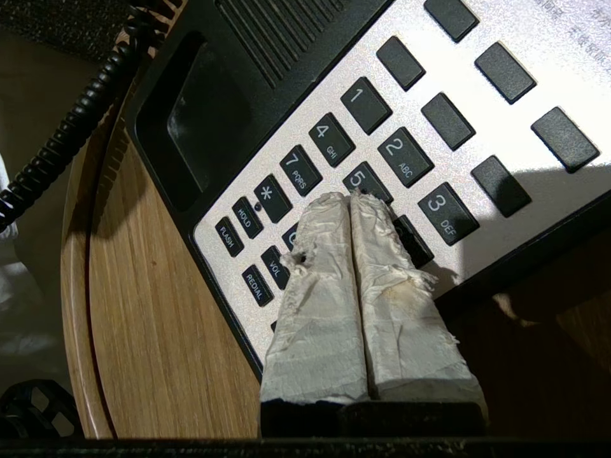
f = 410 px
[request] What's the z-distance of the keys at (366, 105) from the camera? Roughly is fine.
[reply] 121 millimeters
[request] How long does the keys at (366, 105) measure from end to end? Roughly is fine.
[reply] 15 millimeters
